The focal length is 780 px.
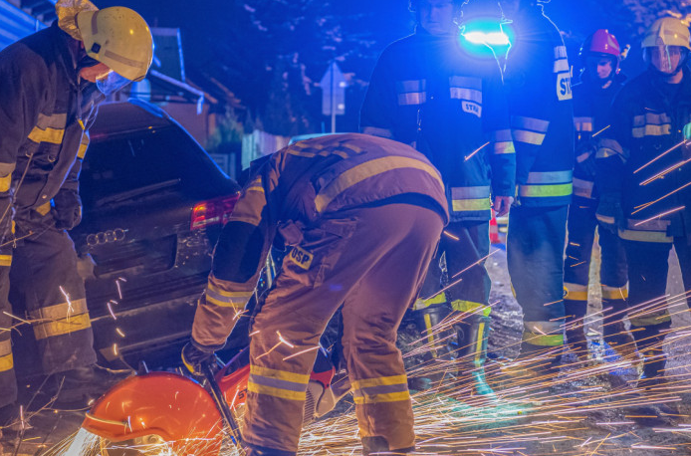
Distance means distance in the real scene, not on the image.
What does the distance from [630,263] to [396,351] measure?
104 inches

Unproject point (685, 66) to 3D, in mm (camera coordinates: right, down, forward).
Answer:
(2306, -1097, 5196)

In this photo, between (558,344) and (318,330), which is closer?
(318,330)

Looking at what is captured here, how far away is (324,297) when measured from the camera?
3.02m

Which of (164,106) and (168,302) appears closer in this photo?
(168,302)

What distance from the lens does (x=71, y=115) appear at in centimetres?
383

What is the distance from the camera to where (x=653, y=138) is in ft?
16.8

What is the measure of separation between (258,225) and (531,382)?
251 centimetres

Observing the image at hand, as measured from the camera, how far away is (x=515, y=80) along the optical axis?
5.05 m

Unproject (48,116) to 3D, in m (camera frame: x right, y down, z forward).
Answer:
(-1.38, -0.52, 3.71)

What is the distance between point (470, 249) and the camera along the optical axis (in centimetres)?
468

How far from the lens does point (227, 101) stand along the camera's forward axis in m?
36.4

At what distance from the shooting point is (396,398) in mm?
3143

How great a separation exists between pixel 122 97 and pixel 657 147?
14597mm

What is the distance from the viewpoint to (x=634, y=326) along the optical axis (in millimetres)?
5244

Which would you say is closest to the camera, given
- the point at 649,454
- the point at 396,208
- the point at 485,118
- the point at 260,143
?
the point at 396,208

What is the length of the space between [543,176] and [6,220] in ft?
10.2

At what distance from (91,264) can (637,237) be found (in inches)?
134

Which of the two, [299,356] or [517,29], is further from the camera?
[517,29]

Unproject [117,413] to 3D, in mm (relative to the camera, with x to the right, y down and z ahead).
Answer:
(-872, 713, 3039)

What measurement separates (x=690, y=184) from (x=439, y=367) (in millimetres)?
2047

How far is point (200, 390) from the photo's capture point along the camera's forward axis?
3.17m

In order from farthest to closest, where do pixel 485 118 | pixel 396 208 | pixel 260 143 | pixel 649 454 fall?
pixel 260 143
pixel 485 118
pixel 649 454
pixel 396 208
